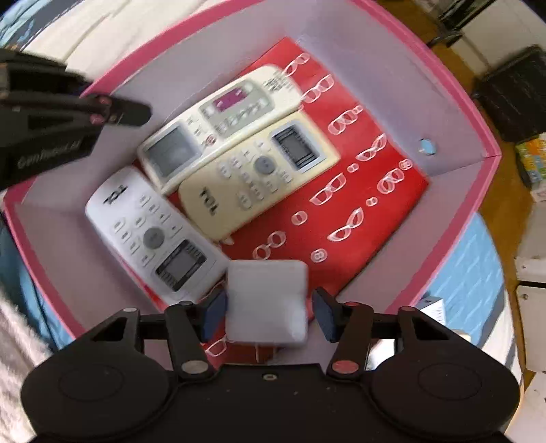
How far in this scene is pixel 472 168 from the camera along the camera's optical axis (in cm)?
15.7

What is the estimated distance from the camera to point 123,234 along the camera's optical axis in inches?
6.66

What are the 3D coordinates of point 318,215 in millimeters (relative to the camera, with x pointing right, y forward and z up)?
(39, 204, 18)

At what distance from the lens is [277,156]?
19.5 centimetres

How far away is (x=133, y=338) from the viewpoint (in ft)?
0.219

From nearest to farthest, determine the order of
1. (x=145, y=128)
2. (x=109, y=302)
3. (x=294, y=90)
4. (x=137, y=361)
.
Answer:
(x=137, y=361), (x=109, y=302), (x=145, y=128), (x=294, y=90)

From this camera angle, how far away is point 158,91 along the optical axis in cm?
14.3

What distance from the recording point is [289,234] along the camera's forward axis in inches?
7.90

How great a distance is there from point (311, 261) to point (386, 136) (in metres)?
0.140

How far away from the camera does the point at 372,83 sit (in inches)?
7.49

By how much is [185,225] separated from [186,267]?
31 mm

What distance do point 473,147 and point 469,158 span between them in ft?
0.046

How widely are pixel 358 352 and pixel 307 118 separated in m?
0.189

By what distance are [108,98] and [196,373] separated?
14.5 cm

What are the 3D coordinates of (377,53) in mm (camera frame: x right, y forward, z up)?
(92, 160, 157)

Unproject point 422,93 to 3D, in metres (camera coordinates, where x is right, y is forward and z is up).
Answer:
(0.127, 0.158, 0.120)

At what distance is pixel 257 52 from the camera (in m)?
0.182

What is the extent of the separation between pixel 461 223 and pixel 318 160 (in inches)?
4.60

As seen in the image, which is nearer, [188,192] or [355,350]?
[355,350]

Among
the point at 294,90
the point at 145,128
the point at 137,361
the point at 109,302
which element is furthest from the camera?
the point at 294,90

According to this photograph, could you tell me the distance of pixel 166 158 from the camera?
0.607ft

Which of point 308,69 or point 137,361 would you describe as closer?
point 137,361
